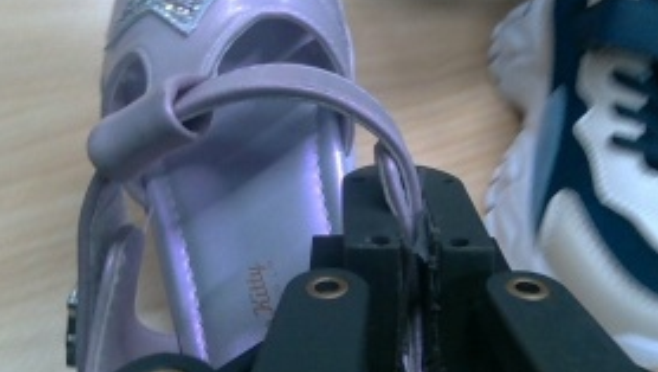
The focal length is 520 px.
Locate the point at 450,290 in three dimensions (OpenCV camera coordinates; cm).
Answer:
(2.0, 1.7, 8.2)

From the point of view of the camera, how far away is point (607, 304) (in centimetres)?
16.5

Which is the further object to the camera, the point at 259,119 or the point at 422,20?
the point at 422,20

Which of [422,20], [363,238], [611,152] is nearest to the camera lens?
[363,238]

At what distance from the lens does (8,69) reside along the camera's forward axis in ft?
0.711

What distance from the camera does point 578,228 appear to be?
0.589 ft

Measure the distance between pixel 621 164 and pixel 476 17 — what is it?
0.560 feet

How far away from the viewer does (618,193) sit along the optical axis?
0.598 ft

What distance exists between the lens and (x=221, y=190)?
0.378 ft

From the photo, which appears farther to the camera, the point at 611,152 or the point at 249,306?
the point at 611,152

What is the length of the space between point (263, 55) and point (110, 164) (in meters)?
0.042

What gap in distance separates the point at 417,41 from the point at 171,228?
220 millimetres

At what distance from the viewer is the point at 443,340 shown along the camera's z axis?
0.271 feet

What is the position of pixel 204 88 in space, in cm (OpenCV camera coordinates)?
(-2.2, -1.7, 9.5)

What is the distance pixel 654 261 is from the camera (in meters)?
0.170

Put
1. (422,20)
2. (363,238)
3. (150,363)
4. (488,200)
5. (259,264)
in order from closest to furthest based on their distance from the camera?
1. (150,363)
2. (363,238)
3. (259,264)
4. (488,200)
5. (422,20)

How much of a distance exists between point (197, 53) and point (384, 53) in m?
0.189

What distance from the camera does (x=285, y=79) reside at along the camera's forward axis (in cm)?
9.6

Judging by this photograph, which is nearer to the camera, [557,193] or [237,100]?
[237,100]

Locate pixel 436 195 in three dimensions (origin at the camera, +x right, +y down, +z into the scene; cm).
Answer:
(2.2, 0.2, 10.2)

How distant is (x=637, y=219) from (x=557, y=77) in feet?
0.235

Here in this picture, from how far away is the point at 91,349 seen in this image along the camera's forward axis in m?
0.113

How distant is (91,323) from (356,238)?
0.222 ft
